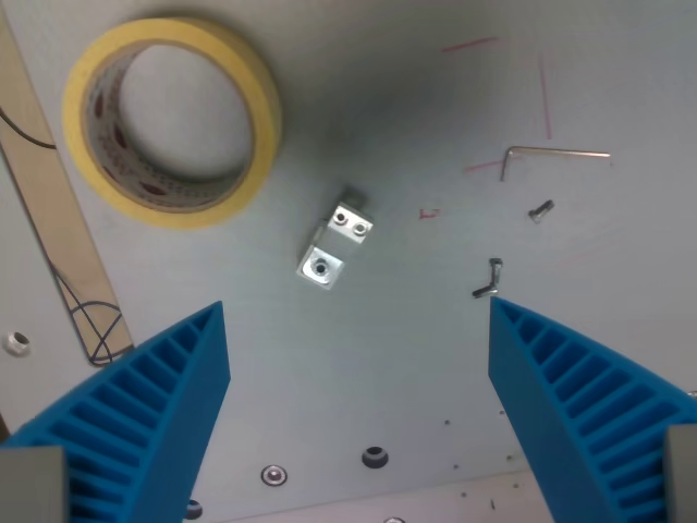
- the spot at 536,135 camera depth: 363 mm
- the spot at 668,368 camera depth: 422 mm
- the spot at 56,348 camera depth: 415 mm
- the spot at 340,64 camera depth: 347 mm
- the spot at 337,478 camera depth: 451 mm
